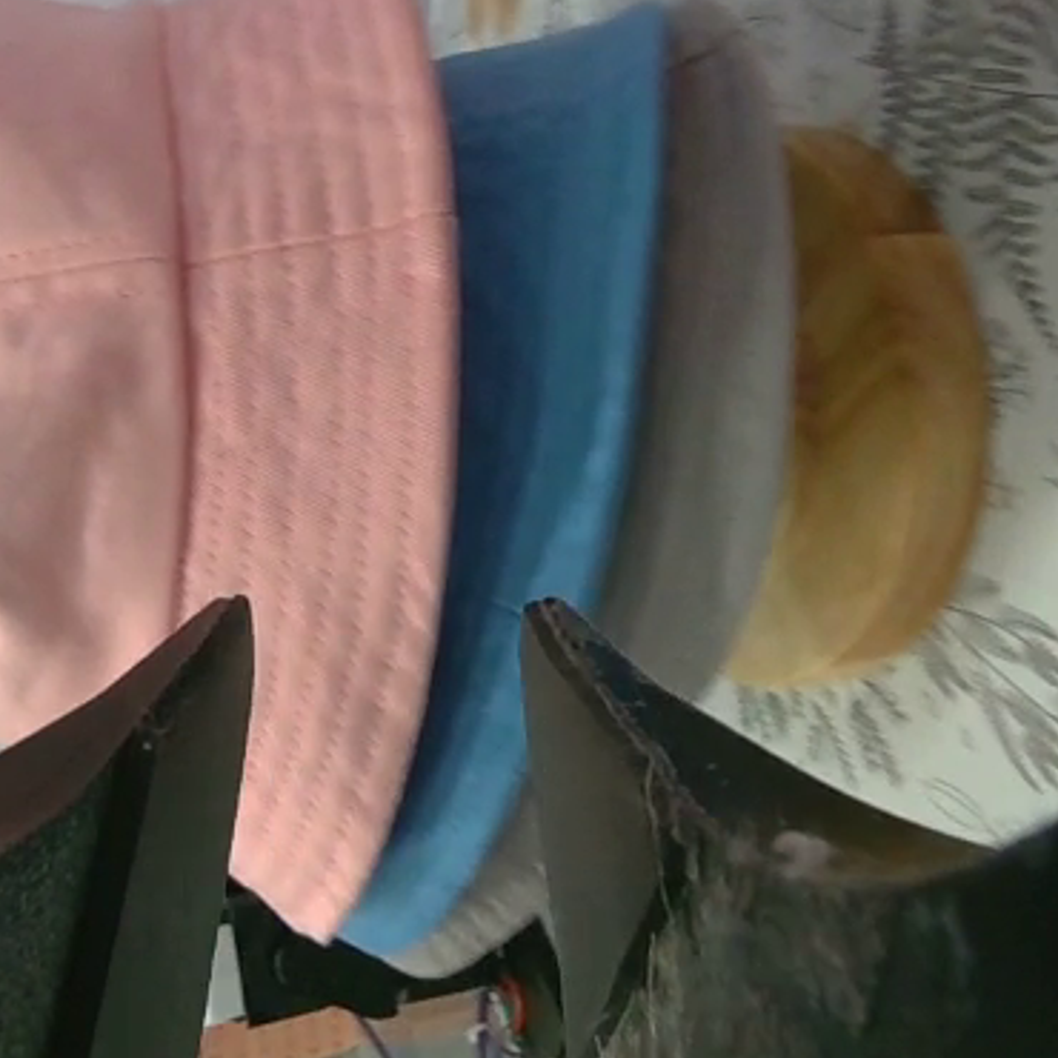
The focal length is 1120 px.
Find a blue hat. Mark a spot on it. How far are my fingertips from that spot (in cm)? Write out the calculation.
Where the fingertips would meet: pixel (388, 604), depth ≈ 14.9 cm
Blue hat: pixel (559, 124), depth ≈ 20.4 cm
Forward = object depth - fingertip depth = 20.4 - 14.9 = 5.5 cm
Right of the fingertips ≈ 3.1 cm
Down from the fingertips ≈ -8.1 cm
Total distance = √(forward² + right² + down²) = √(5.5² + 3.1² + (-8.1)²) = 10.3 cm
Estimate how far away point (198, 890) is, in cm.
10.4
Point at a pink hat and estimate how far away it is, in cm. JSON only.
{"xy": [61, 344], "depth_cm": 19.7}
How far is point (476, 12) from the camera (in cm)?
53.3
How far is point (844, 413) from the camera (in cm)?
25.9
